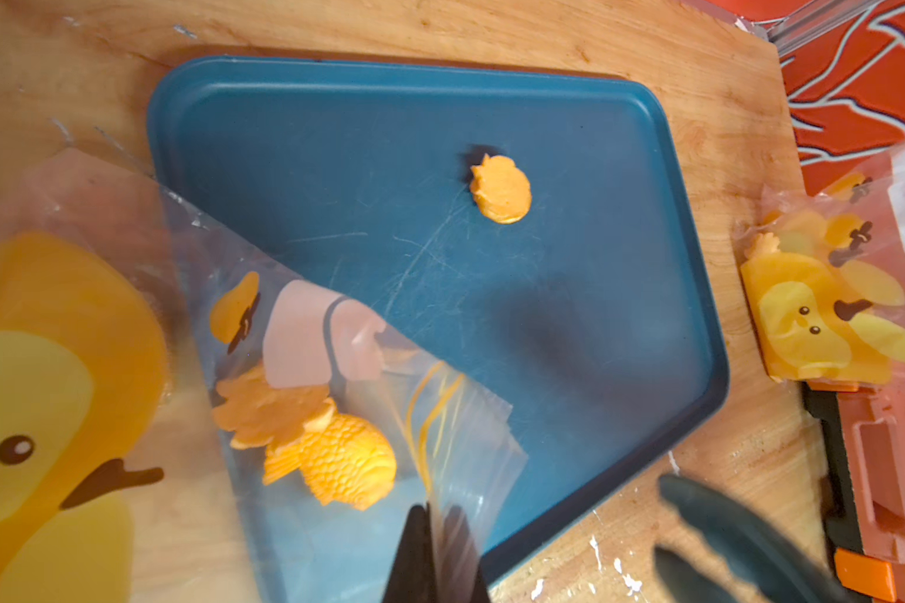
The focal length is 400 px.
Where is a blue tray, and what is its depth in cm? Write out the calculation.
Position in the image: (565, 305)
Edge pixels: (345, 62), (664, 452)
Size in pixels = sqrt((664 - 345)^2 + (452 - 62)^2) = 504 px
Physical size ≈ 32.7 cm
Depth = focal length * physical size / size in pixels = 400 * 32.7 / 504 = 26.0 cm
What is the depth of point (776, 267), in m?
0.386
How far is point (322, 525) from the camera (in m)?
0.180
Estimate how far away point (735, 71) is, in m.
0.462
